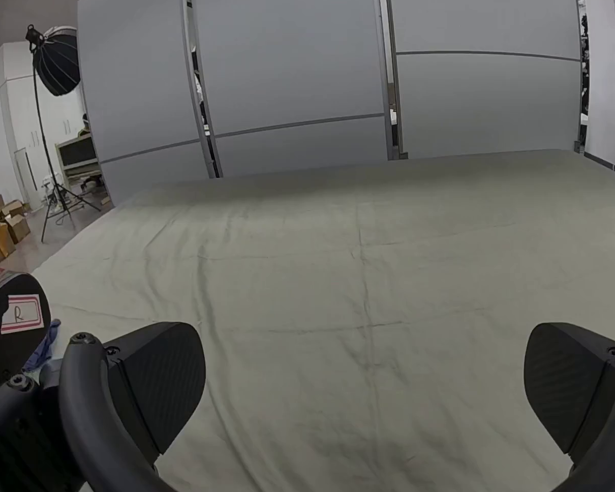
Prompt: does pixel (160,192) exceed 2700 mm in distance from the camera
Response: no

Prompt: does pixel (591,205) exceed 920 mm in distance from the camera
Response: no

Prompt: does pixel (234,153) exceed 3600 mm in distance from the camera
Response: no

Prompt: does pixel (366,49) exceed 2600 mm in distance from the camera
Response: no

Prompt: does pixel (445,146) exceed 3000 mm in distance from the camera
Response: no

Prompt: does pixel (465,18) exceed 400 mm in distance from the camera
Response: yes

